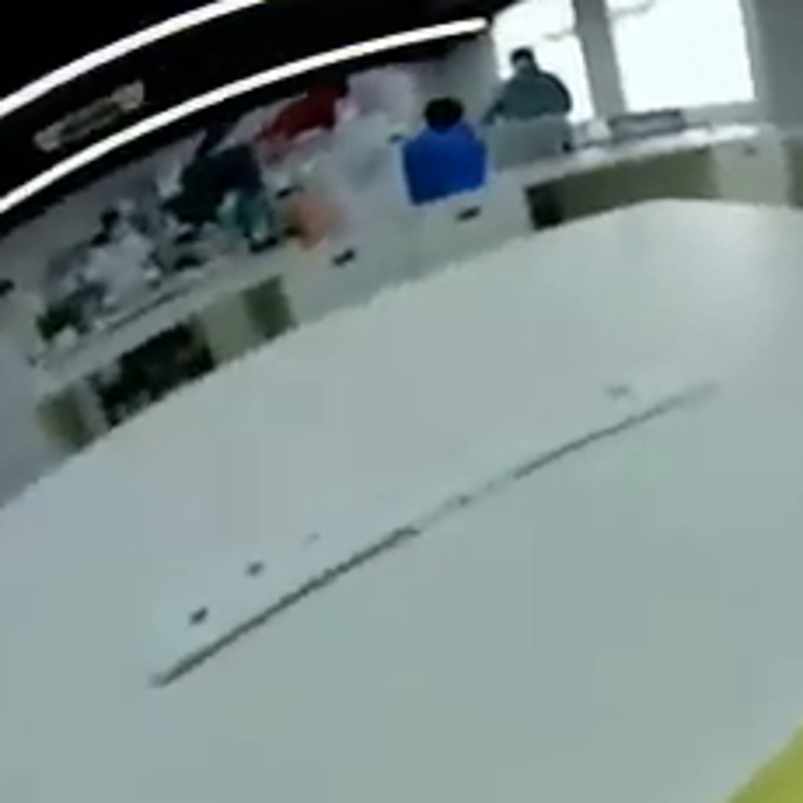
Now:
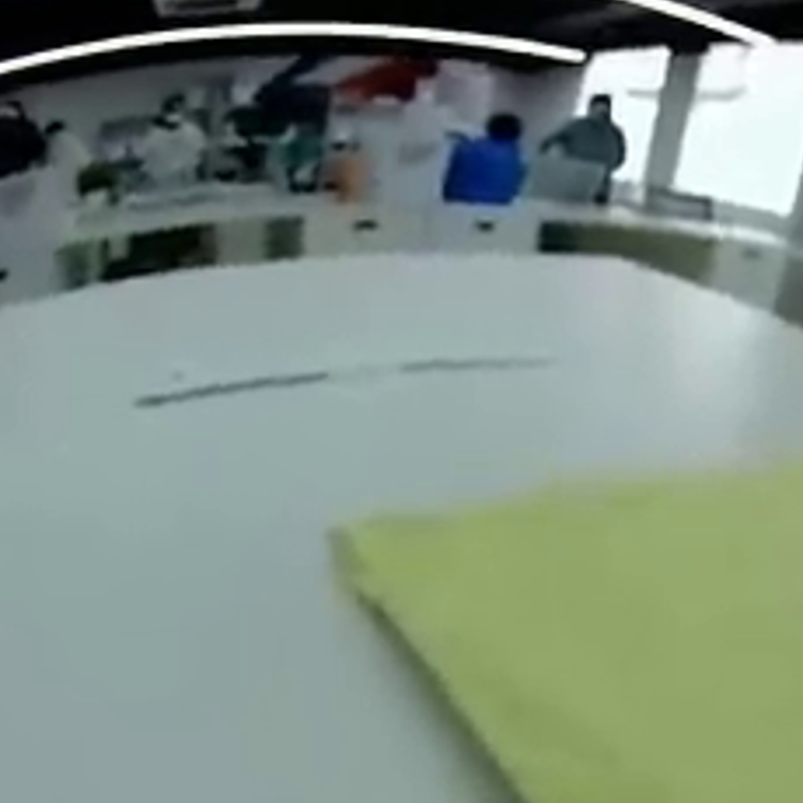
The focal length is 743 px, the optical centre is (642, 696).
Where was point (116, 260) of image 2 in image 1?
[112, 385]
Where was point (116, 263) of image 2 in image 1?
[113, 389]
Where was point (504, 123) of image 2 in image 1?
[441, 109]
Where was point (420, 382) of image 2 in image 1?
[555, 492]
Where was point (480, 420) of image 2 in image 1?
[697, 551]
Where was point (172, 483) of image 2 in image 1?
out of view
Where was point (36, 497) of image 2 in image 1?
out of view
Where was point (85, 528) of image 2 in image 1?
out of view
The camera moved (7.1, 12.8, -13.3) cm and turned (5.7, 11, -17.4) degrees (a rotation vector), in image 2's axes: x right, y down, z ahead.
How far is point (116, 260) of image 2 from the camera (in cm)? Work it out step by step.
Same point in image 1: (112, 385)
Lens distortion: too large to triangulate
Depth ≈ 312.3 cm
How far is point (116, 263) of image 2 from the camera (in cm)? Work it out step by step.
Same point in image 1: (113, 389)
Lens distortion: too large to triangulate
Depth ≈ 312.9 cm
